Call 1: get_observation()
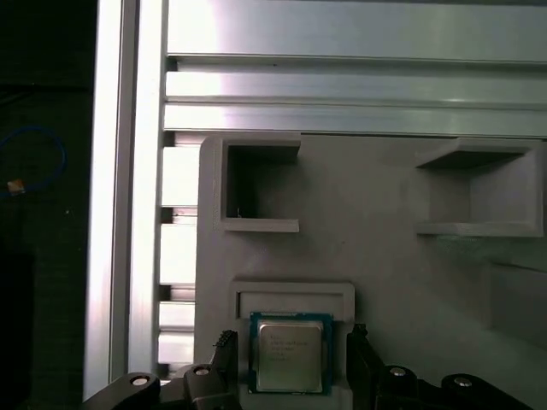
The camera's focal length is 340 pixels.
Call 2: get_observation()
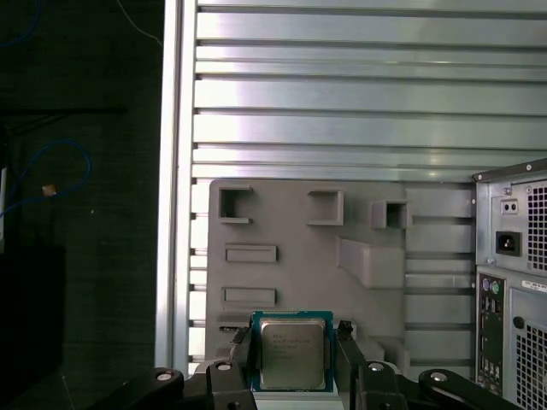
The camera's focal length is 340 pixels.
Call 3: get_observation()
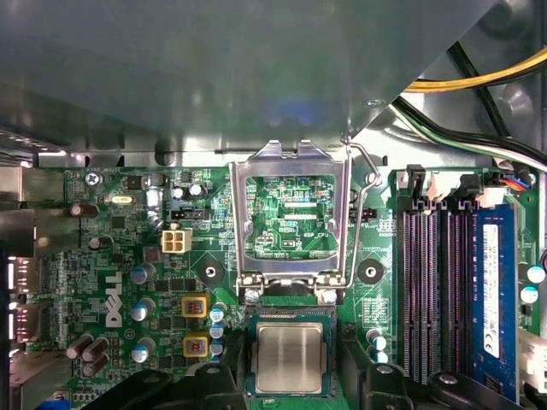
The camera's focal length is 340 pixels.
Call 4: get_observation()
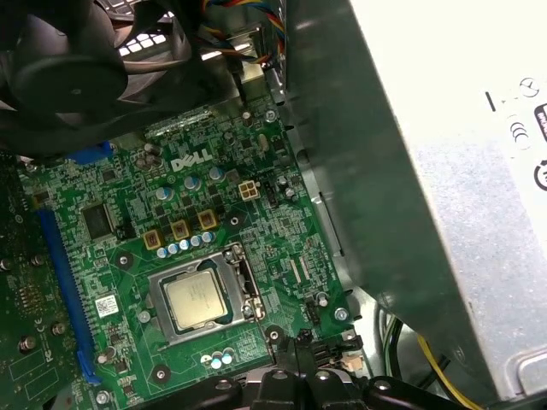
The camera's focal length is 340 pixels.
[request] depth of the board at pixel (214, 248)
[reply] 0.213 m.
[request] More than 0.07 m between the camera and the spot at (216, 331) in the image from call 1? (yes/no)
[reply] Yes.
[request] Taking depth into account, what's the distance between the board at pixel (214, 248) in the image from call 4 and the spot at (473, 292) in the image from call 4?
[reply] 0.163 m.
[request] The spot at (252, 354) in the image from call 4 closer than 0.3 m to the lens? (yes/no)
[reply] Yes.
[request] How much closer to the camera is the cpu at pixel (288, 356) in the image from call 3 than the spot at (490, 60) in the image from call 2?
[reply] 0.234 m.
